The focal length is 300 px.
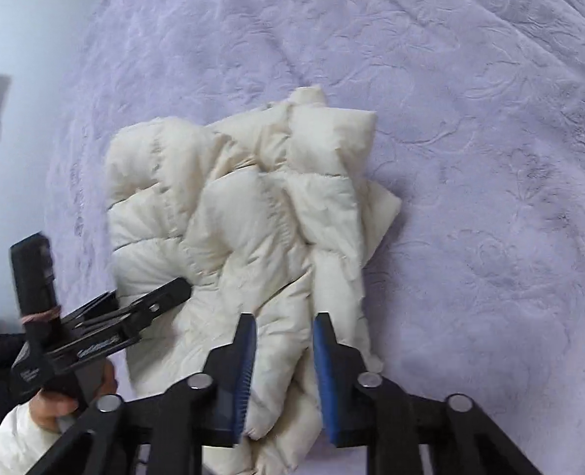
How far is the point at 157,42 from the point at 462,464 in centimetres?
50.1

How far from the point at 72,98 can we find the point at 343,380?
85.7 cm

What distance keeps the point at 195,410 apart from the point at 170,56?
1.315 ft

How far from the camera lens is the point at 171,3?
1.109 ft

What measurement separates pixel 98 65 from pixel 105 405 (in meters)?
0.712

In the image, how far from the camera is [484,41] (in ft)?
0.474

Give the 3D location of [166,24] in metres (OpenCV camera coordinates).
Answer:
(-0.182, -0.314, 0.334)

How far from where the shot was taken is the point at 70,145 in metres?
0.518

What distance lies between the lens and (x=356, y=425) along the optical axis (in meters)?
0.062

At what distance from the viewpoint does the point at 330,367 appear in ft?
0.276

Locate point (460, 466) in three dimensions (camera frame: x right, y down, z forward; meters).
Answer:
(0.037, 0.049, 0.044)

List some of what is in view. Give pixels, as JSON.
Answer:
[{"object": "cream sleeve", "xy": [9, 443]}, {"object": "jacket", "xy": [241, 217]}]

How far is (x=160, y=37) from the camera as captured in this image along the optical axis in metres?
0.337

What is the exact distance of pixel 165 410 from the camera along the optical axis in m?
0.061

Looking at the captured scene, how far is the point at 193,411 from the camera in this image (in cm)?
6.3
